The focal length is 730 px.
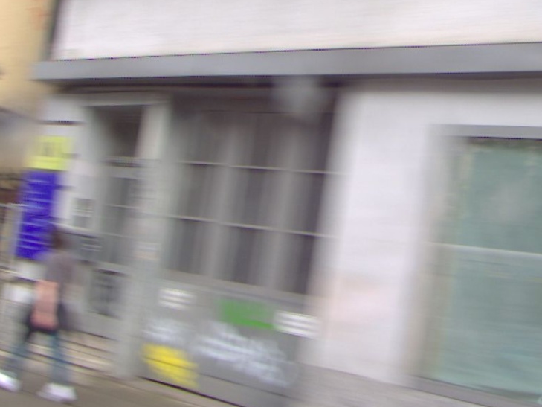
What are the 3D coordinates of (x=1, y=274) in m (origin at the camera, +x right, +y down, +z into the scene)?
(-3.49, 0.93, 10.18)

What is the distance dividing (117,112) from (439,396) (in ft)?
18.5

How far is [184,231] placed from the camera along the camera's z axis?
854 centimetres

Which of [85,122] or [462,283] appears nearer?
[462,283]

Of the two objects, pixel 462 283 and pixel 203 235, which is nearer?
pixel 462 283

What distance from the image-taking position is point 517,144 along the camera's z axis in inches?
228

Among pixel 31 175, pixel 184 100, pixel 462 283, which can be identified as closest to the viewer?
pixel 462 283

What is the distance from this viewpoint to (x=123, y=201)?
32.7 ft

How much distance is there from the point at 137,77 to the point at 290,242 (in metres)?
2.57

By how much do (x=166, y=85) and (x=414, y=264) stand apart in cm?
374

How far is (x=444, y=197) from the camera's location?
240 inches

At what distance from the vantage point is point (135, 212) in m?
8.55

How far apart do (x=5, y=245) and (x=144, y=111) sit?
398cm

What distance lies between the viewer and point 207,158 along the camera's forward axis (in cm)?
856

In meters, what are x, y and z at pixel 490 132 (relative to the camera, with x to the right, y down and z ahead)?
(1.79, -0.56, 5.87)

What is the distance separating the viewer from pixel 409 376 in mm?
5954

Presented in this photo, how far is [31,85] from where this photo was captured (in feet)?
39.3

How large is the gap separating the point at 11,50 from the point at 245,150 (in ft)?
17.3

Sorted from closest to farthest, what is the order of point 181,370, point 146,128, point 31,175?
point 181,370 < point 146,128 < point 31,175

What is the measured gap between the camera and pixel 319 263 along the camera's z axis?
23.8ft

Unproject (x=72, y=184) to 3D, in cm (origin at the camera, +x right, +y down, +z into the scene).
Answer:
(-238, -19, 946)

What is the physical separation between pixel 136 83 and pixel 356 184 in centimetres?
324

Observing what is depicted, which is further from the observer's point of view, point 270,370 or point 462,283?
point 270,370
